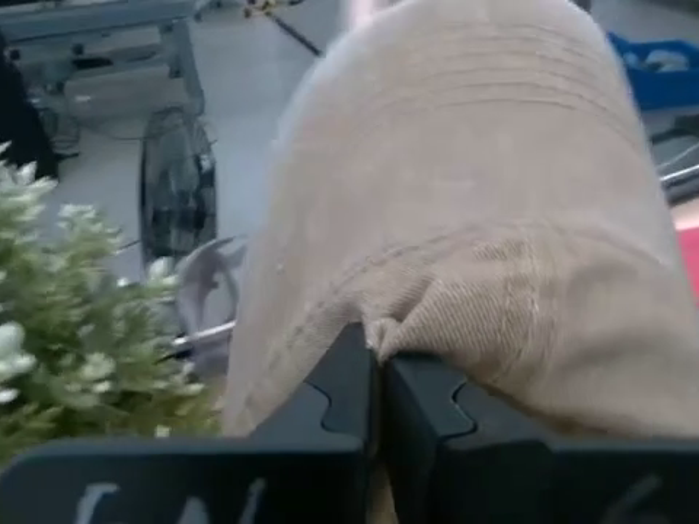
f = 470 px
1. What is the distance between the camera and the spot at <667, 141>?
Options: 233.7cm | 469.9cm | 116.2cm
233.7cm
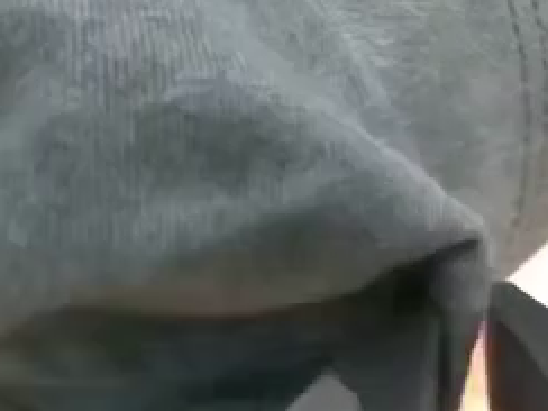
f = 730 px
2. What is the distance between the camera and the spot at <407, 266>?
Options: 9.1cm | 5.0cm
9.1cm
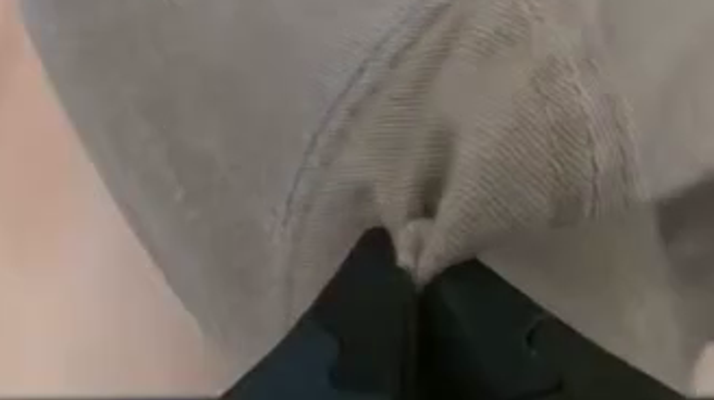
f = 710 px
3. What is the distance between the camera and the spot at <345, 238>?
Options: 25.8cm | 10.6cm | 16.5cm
10.6cm
